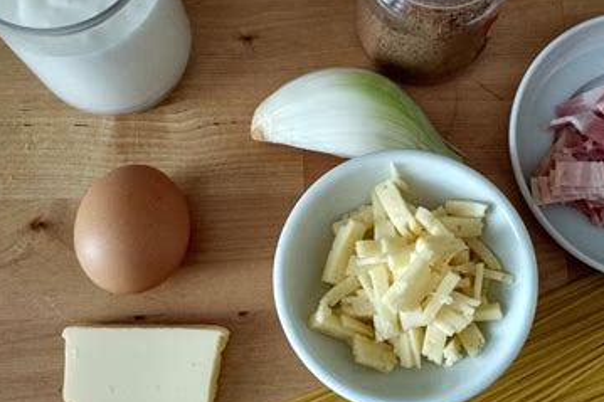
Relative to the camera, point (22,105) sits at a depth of 60.5 cm.
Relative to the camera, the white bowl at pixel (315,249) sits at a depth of 56.3 cm.
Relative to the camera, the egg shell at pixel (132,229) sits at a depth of 55.2 cm.
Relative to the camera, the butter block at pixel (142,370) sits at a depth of 57.1 cm.
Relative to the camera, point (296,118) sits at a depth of 58.3 cm.
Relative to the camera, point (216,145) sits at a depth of 60.5 cm.
